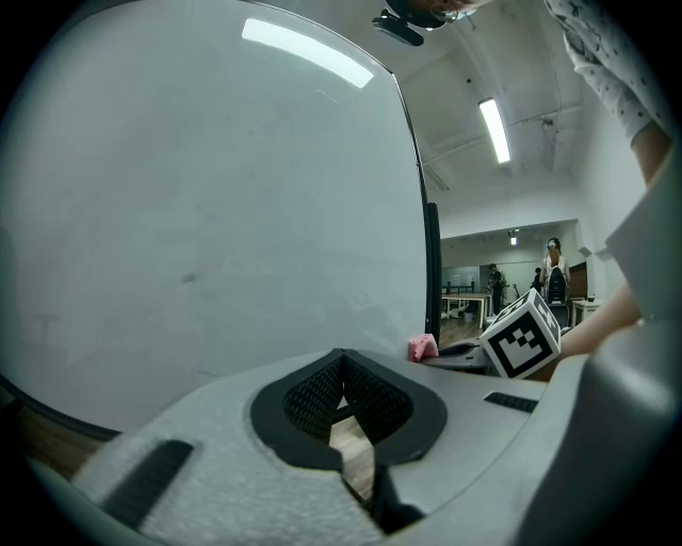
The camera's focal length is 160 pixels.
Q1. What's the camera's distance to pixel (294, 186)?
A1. About 147 mm from the camera.

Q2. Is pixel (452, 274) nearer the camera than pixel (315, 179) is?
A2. no

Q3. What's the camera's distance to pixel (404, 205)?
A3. About 253 mm from the camera.

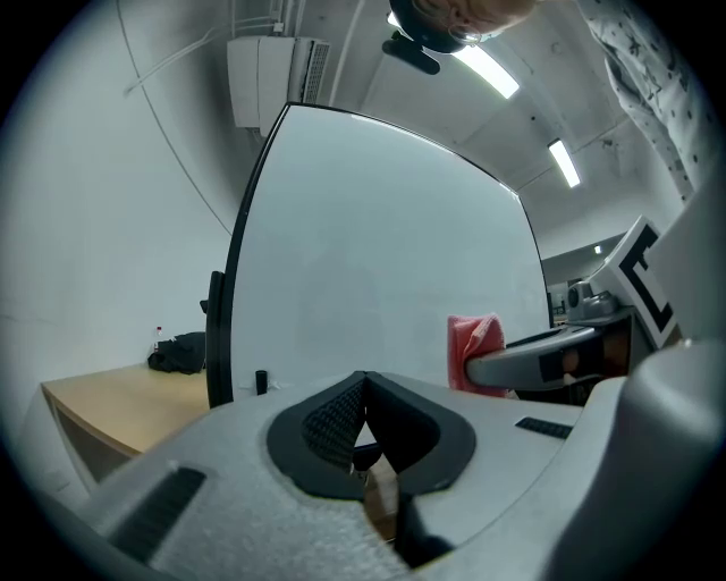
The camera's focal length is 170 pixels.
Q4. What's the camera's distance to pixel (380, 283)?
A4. About 330 mm from the camera.

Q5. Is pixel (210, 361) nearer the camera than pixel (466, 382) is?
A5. no

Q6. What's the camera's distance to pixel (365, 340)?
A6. About 299 mm from the camera.

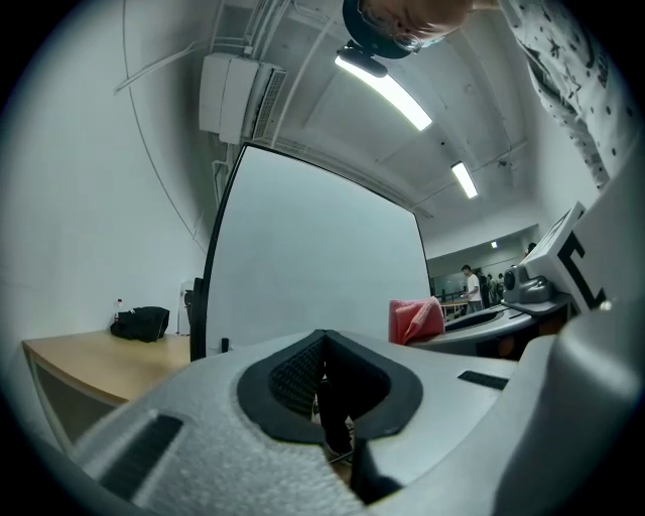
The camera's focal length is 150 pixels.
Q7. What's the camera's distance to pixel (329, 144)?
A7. About 2126 mm from the camera.

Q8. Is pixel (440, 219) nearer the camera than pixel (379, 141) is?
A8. no

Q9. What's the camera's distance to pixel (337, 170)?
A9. About 2591 mm from the camera.

